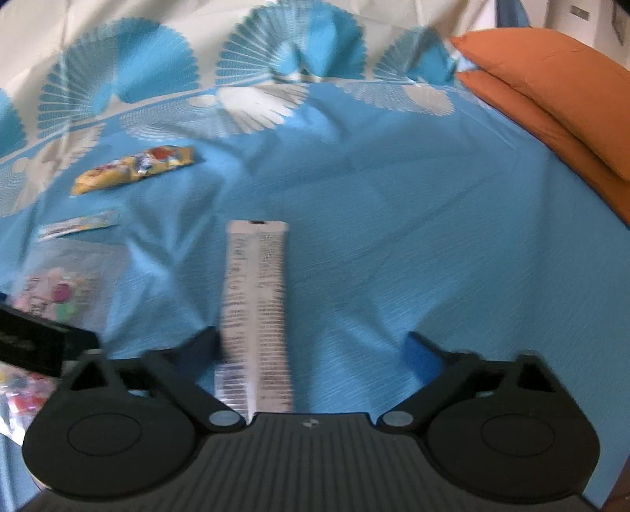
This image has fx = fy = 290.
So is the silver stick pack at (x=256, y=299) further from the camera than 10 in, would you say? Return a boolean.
False

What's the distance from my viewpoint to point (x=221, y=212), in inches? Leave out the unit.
8.1

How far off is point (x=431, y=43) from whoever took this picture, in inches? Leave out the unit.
18.4

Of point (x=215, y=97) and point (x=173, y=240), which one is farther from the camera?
point (x=215, y=97)

